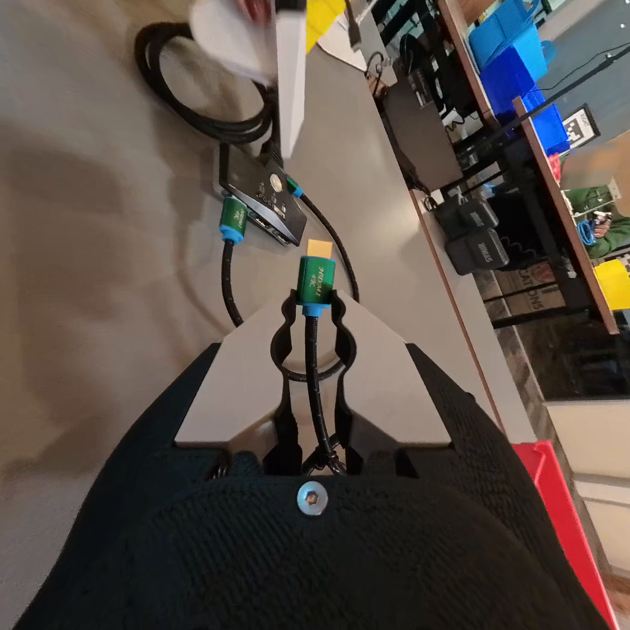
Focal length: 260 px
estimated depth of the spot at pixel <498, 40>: 1.50 m
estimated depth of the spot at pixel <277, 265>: 0.25 m
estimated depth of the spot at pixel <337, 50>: 0.45 m
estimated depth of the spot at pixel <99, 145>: 0.18 m
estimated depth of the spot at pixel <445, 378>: 0.08 m
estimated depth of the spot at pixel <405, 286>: 0.39 m
